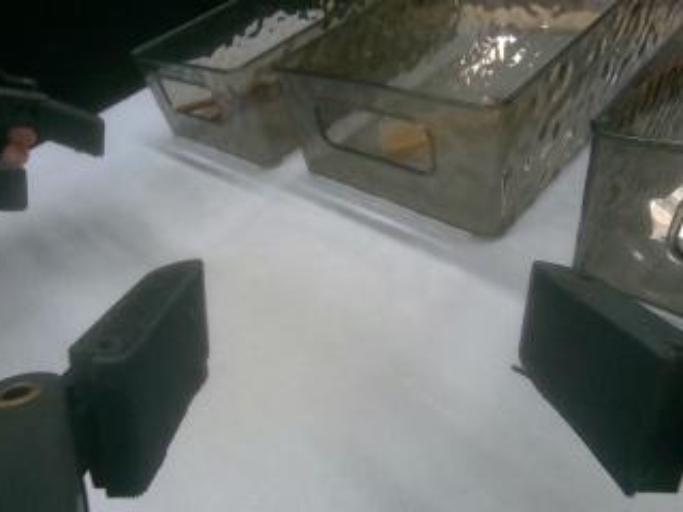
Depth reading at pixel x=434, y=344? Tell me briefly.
Roughly 21 cm.

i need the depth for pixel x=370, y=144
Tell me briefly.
Approximately 30 cm.

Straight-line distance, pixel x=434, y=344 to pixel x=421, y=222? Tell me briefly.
Straight line: 8 cm.

